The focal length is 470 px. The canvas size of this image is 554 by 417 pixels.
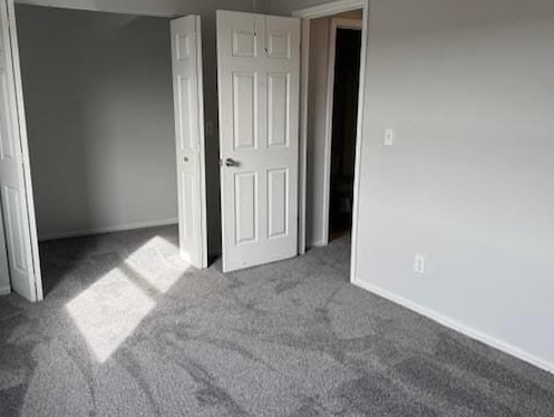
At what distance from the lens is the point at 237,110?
3.75 meters

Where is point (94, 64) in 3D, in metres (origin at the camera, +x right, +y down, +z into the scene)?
(-1.89, -1.49, 4.78)

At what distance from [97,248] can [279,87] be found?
2.38m

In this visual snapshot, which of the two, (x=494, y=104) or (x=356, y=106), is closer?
(x=494, y=104)

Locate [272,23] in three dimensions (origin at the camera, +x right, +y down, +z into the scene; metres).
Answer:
(-0.04, -1.50, 3.78)

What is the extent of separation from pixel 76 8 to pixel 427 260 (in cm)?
311

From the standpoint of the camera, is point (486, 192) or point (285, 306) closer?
point (486, 192)

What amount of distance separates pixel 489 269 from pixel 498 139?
0.77m

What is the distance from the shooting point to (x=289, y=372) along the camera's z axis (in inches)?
100

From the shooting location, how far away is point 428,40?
296 centimetres

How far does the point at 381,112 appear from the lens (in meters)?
3.33

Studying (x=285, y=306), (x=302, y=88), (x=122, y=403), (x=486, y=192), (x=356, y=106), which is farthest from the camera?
(x=356, y=106)

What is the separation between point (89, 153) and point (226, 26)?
7.35 ft

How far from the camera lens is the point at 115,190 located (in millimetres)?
5114

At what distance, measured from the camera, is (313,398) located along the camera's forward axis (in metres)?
2.34

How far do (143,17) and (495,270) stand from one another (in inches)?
166

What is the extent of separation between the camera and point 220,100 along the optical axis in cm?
366

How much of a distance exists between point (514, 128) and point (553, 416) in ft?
4.82

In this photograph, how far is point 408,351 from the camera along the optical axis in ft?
9.11

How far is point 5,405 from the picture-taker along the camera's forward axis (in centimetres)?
225

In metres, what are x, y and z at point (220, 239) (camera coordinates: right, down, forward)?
(-0.55, 0.30, 4.51)

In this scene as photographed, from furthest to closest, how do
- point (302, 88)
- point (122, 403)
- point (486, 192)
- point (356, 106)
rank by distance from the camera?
1. point (356, 106)
2. point (302, 88)
3. point (486, 192)
4. point (122, 403)

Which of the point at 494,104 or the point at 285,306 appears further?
the point at 285,306
